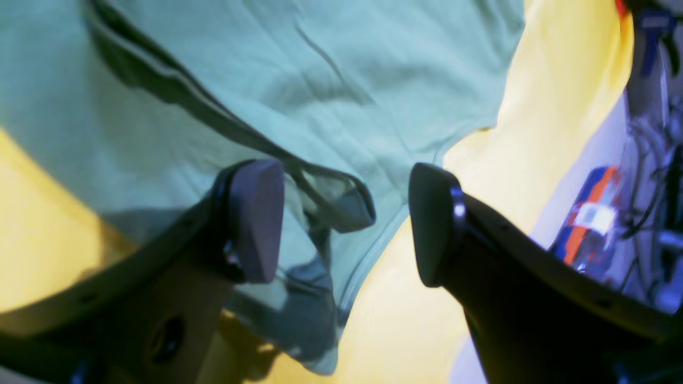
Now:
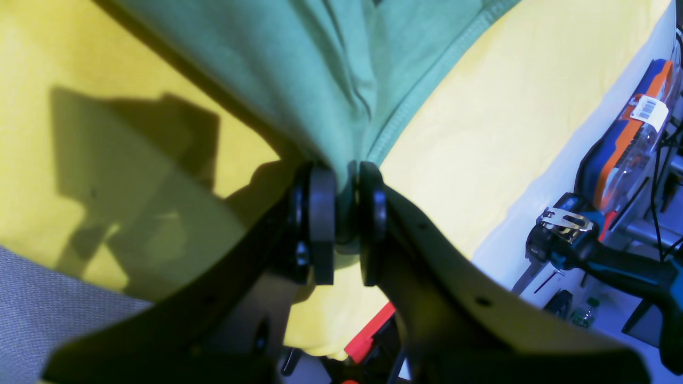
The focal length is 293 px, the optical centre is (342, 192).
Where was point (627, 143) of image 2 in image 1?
[576, 246]
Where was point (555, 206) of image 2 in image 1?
hidden
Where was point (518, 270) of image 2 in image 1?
hidden
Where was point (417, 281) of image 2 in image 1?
on the gripper
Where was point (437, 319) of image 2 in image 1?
on the gripper
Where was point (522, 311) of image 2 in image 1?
on the gripper
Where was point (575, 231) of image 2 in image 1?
hidden
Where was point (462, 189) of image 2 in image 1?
[429, 303]
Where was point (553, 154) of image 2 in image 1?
hidden
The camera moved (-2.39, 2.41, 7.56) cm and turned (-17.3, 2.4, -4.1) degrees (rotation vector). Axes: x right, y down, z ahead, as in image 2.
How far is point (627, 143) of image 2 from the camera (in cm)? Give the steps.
In image 1: (576, 246)
Lens distortion: small
Without the rotation = (576, 246) rotated by (17.3, -2.4, 4.1) degrees = (552, 172)
Disparity in x = 552 - 627 = -75 px
Pixels from centre = 552 - 342 = 210 px
Depth = (focal length × move right - pixels from centre × move ahead) / disparity = (293 × (-2.39) - 210 × 7.56) / (-75) = (-700.27 - 1587.6) / (-75) = -2287.87 / (-75) = 30.5 cm
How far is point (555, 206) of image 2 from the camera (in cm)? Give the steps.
In image 1: hidden, so can't triangulate
Depth by eye ≈ 31.9 cm
